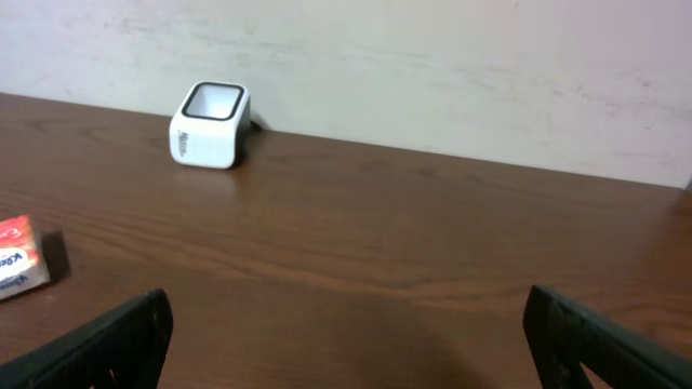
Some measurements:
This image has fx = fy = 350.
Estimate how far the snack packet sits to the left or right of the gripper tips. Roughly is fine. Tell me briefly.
Close to 245 mm left.
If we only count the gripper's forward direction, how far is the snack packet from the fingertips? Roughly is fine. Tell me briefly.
Around 145 mm forward.
